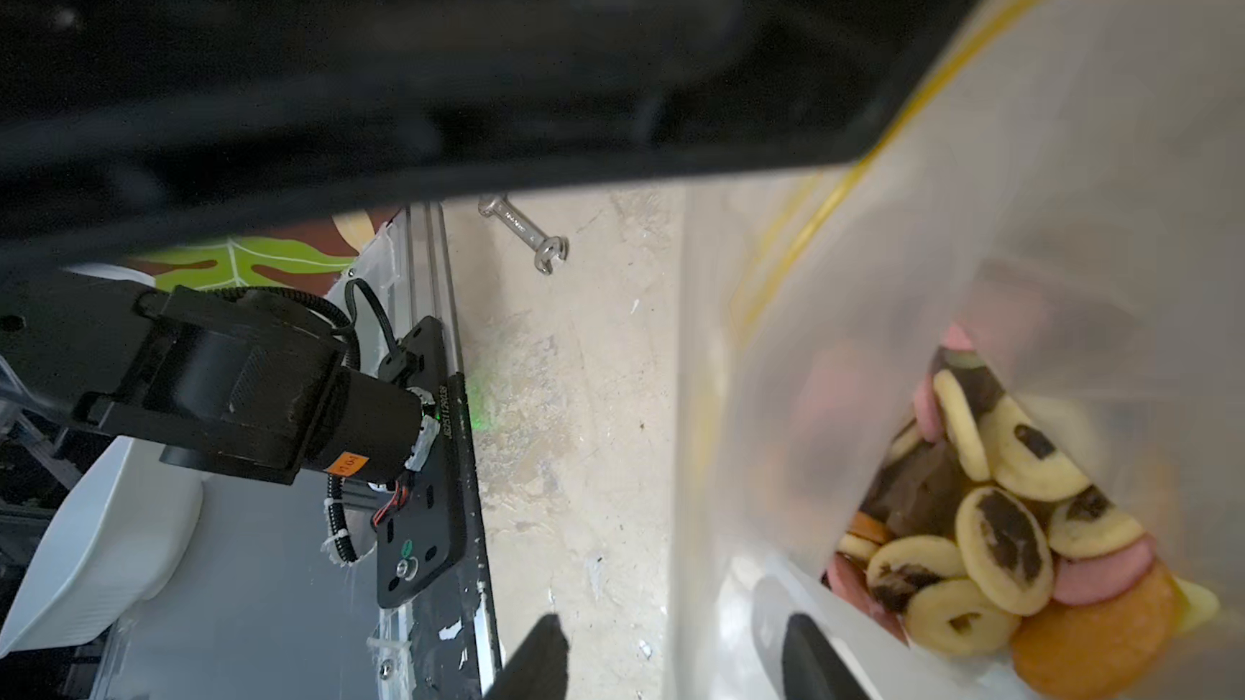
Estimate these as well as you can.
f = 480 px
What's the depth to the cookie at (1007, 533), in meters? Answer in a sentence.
The distance from the camera to the cookie at (1007, 533) is 0.126 m.
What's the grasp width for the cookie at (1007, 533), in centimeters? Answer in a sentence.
To fit around the cookie at (1007, 533), the fingers should spread 2.1 cm.
